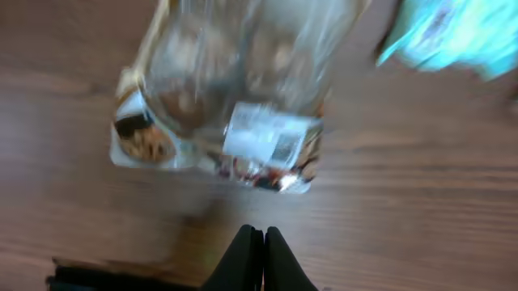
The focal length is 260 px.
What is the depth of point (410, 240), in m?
0.24
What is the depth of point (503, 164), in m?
0.20
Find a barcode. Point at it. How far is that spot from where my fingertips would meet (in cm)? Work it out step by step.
Where the fingertips would meet: at (257, 239), depth ≈ 9.5 cm
Barcode: at (283, 153), depth ≈ 17.4 cm
Forward = object depth - fingertip depth = 17.4 - 9.5 = 7.9 cm
Right of the fingertips ≈ 1.7 cm
Down from the fingertips ≈ -2.9 cm
Straight-line distance = sqrt(forward^2 + right^2 + down^2) = sqrt(7.9^2 + 1.7^2 + (-2.9)^2) = 8.6 cm
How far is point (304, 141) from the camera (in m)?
0.17
